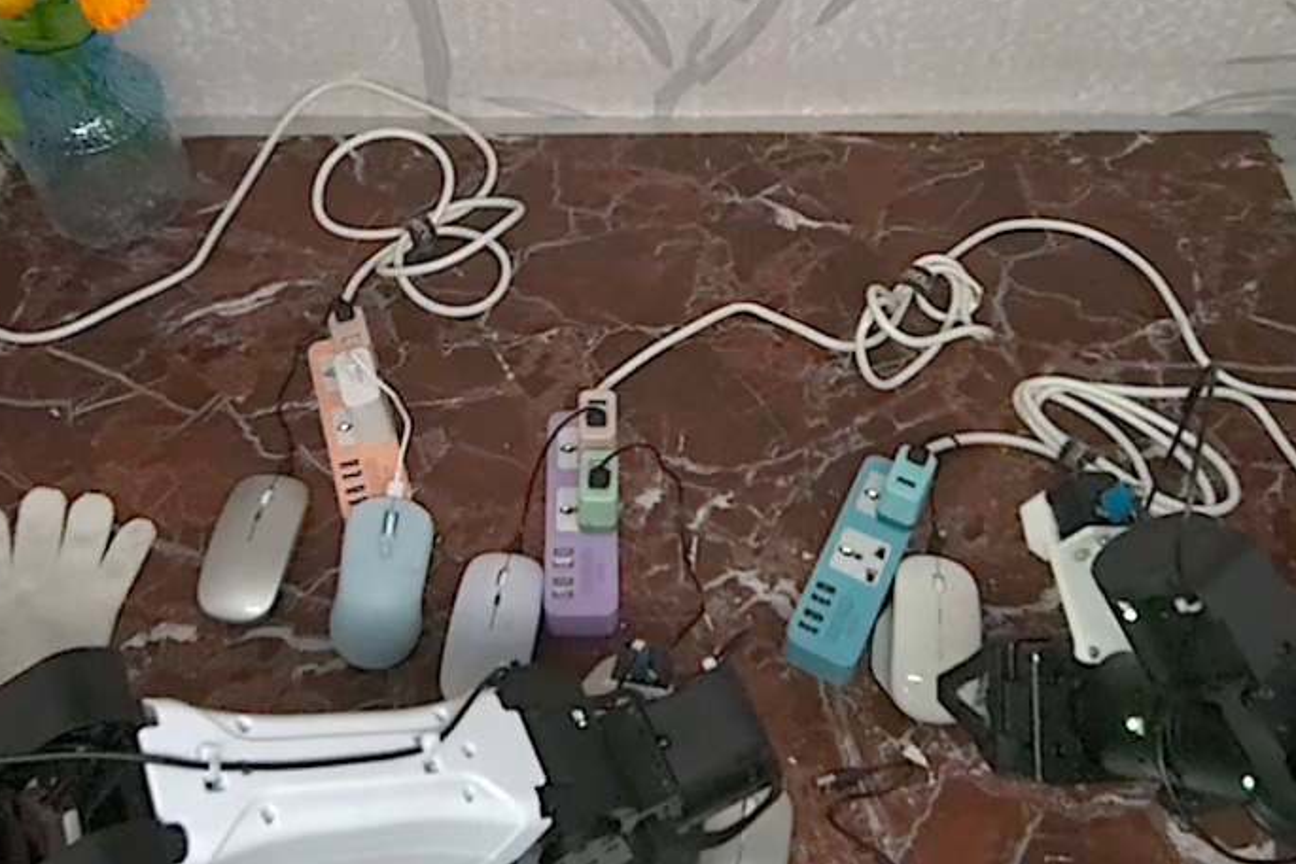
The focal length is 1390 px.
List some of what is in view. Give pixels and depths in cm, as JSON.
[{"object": "blue glass vase", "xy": [99, 146], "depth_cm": 107.6}]
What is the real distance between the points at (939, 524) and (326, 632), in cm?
42.6
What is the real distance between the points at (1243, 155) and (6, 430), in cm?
104.3
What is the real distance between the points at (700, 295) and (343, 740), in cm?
63.6
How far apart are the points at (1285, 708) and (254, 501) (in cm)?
66.4
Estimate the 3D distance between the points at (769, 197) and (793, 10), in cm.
16.1
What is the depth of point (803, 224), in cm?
116.5
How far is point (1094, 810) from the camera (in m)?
0.865
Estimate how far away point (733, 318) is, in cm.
109.9
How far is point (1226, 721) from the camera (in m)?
0.558
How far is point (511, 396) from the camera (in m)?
1.059
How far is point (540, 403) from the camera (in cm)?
105.8
